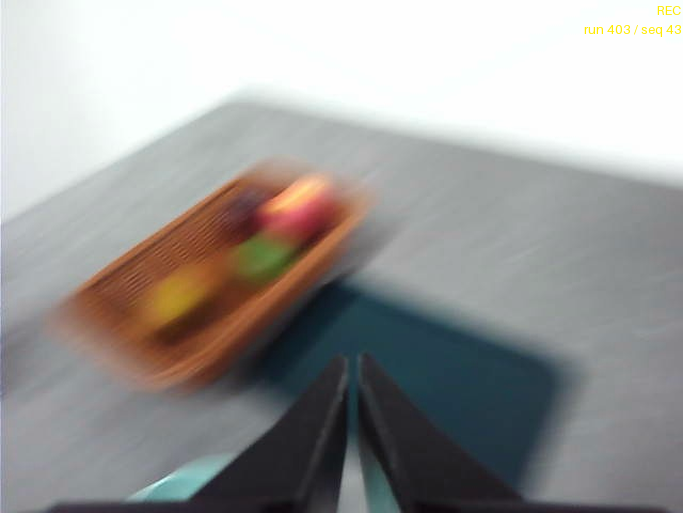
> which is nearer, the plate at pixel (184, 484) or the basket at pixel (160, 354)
It looks like the plate is nearer.
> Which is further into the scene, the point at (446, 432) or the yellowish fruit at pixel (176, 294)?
The yellowish fruit at pixel (176, 294) is deeper.
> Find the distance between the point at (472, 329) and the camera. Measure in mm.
About 484 millimeters.
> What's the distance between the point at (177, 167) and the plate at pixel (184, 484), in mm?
Looks like 587 millimeters.
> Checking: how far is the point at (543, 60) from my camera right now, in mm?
It's roughly 639 millimeters from the lens.
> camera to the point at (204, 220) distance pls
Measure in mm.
Maybe 593 millimeters.
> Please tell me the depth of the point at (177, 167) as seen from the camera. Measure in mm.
I'd estimate 814 millimeters.
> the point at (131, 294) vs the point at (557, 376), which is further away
The point at (131, 294), it's more distant.
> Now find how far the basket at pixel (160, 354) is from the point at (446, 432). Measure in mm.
Around 290 millimeters.
